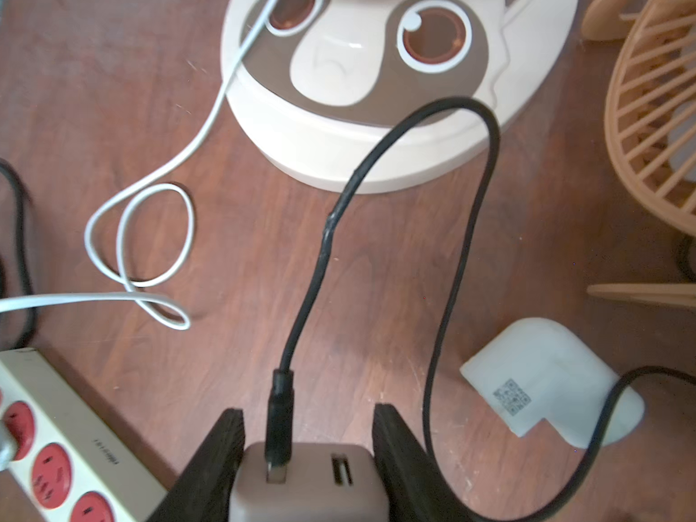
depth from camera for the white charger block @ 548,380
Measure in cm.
14.1 centimeters
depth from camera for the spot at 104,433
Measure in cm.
20.3 centimeters
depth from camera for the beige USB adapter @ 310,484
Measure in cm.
7.2 centimeters
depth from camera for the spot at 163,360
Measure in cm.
20.4 centimeters
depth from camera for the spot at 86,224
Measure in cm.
22.9 centimeters
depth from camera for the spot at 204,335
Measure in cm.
20.1 centimeters
